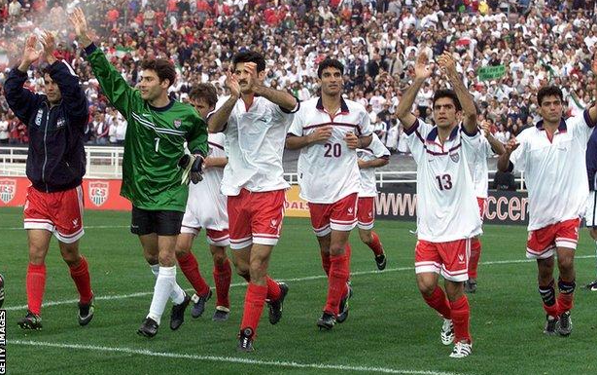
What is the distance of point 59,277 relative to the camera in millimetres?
15594

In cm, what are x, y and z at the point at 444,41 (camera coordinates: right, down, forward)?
(405, -404, 3503)

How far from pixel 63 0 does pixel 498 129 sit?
10804mm

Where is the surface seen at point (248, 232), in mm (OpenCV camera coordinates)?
(-433, 387, 10938)

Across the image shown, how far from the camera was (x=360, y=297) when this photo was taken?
551 inches

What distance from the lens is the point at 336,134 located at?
12.1m

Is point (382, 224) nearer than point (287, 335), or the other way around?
point (287, 335)

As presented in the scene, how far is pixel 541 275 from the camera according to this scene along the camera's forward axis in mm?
11430

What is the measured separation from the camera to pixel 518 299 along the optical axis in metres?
13.8

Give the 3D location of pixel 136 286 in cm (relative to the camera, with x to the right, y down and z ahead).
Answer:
(-187, 115, 1465)

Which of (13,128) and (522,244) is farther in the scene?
(13,128)

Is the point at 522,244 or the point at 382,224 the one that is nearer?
the point at 522,244

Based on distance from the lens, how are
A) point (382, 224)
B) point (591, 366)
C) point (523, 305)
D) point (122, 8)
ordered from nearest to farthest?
1. point (591, 366)
2. point (523, 305)
3. point (382, 224)
4. point (122, 8)

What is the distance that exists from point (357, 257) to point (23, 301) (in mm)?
6922

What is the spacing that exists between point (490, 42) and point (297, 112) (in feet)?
76.2

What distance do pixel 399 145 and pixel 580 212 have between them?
20641mm

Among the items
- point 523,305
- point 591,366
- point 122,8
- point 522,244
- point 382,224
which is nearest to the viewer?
point 591,366

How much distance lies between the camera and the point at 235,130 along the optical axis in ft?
35.7

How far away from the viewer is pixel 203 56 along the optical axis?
39188 mm

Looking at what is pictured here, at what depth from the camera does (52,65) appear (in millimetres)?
10953

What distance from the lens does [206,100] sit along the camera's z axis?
12.2m

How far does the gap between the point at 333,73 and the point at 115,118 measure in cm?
2497

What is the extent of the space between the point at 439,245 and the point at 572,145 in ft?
6.17
